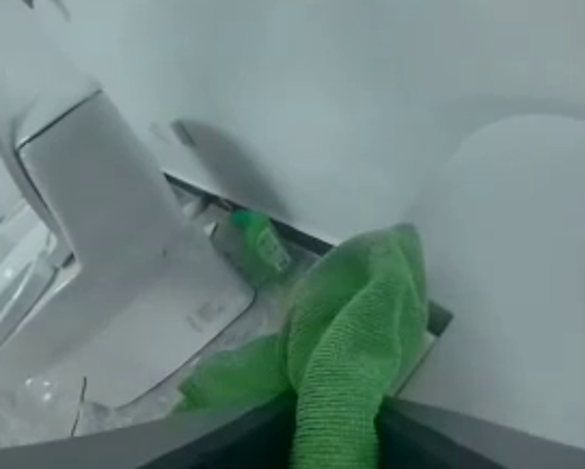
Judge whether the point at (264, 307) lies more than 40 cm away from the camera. Yes
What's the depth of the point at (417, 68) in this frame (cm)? About 29.6 cm
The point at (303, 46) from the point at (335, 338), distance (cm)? About 39.8 cm
